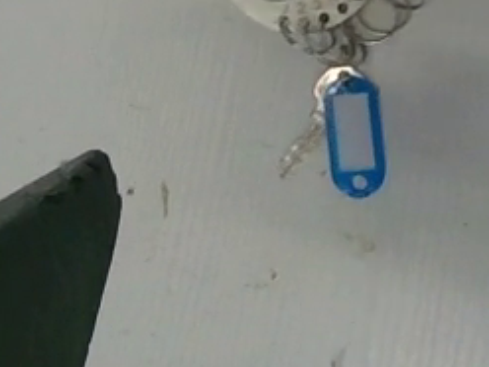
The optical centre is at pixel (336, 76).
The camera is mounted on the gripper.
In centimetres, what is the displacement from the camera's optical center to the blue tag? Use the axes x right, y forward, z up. (0.7, 30.6, -1.0)
